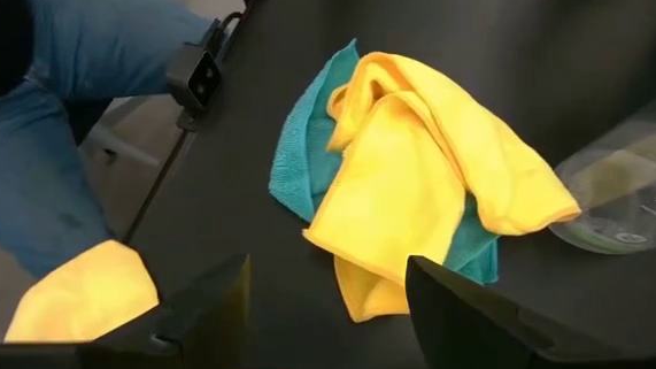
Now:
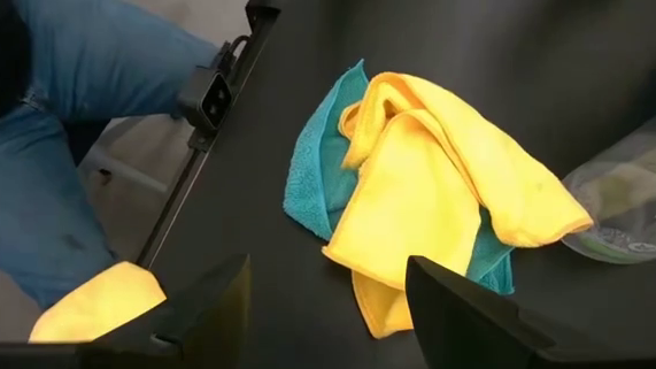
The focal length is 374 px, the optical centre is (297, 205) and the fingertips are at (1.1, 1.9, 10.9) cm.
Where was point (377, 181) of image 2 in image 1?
[361, 164]
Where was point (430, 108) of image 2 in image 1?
[418, 90]
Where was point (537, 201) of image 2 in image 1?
[525, 189]
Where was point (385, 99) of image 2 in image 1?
[372, 80]
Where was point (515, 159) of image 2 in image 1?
[505, 144]
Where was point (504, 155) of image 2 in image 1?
[495, 140]
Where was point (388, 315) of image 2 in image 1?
[368, 299]
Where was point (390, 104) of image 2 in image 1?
[377, 84]
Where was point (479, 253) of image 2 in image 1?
[462, 240]
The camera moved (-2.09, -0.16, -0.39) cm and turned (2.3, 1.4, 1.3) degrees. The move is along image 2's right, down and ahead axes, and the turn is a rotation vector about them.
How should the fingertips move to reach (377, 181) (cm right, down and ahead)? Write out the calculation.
Same point in image 1: (361, 164)
Lens distortion: small
Corrected for the turn = (361, 164) rotated by (-2.3, -1.4, -1.3) degrees = (351, 178)
Shift in x = 351 - 377 = -26 px
Pixels from centre = 351 - 297 = 54 px
Depth = (focal length * move right - pixels from centre * move ahead) / shift = (374 * (-2.09) - 54 * (-0.39)) / (-26) = (-781.66 - (-21.06)) / (-26) = -760.6 / (-26) = 29.3 cm
Right of the camera = (x - centre x) * depth / focal length = (377 - 297) * 29.3 / 374 = 6.3 cm
Down from the camera = (y - centre y) * depth / focal length = (181 - 205) * 29.3 / 374 = -1.9 cm
Offset = (right, down, depth) - fingertips = (6.3, -1.9, 29.3) - (1.1, 1.9, 10.9) = (5.2, -3.8, 18.4) cm
Between the fingers? no
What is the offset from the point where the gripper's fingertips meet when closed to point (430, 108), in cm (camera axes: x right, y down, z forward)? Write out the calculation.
Same point in image 1: (418, 90)
Lens distortion: small
Corrected for the turn = (418, 90) rotated by (-2.3, -1.4, -1.3) degrees = (404, 104)
Shift in x = 404 - 430 = -26 px
Pixels from centre = 404 - 297 = 107 px
Depth = (focal length * move right - pixels from centre * move ahead) / shift = (374 * (-2.09) - 107 * (-0.39)) / (-26) = (-781.66 - (-41.73)) / (-26) = -739.93 / (-26) = 28.5 cm
Right of the camera = (x - centre x) * depth / focal length = (430 - 297) * 28.5 / 374 = 10.1 cm
Down from the camera = (y - centre y) * depth / focal length = (108 - 205) * 28.5 / 374 = -7.4 cm
Offset = (right, down, depth) - fingertips = (10.1, -7.4, 28.5) - (1.1, 1.9, 10.9) = (9.0, -9.3, 17.6) cm
Between the fingers? no
